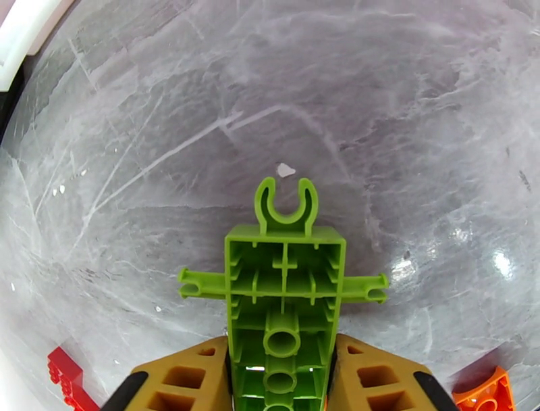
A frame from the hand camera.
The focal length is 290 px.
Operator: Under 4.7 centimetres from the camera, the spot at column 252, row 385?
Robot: no
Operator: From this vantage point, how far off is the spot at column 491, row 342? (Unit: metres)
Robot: about 0.093 metres
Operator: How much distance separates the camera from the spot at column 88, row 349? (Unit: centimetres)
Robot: about 14.9 centimetres
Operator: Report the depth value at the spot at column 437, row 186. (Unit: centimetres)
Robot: about 8.5 centimetres
